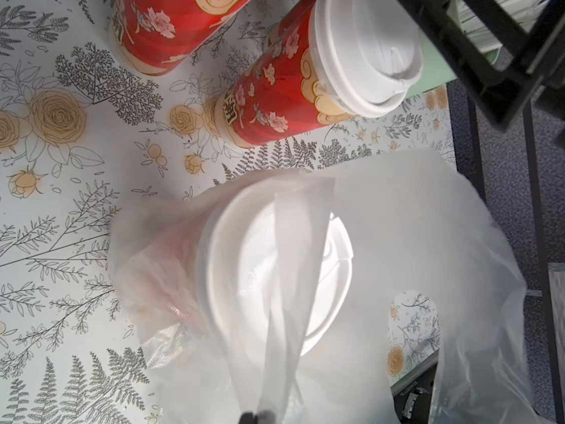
**Question:** Tell me if the surface at (355, 42) is farther away than the surface at (57, 192).
**Answer:** No

**Question:** Is the surface at (164, 21) nearer the camera than the surface at (136, 139) is?
**Answer:** Yes

**Question:** how far away is the surface at (42, 281) from the camera in this shot
Use centimetres.
**Answer:** 24.0 centimetres

**Question:** How far does the surface at (36, 280) lie from the point of view of this shot? Use centimetres.
**Answer:** 23.8 centimetres

**Question:** From the camera, how far is the surface at (14, 61)? Use centimetres.
**Answer:** 24.3 centimetres

**Question:** Distance, the surface at (36, 280) to the surface at (164, 21)? Use centimetres.
**Answer:** 19.8 centimetres

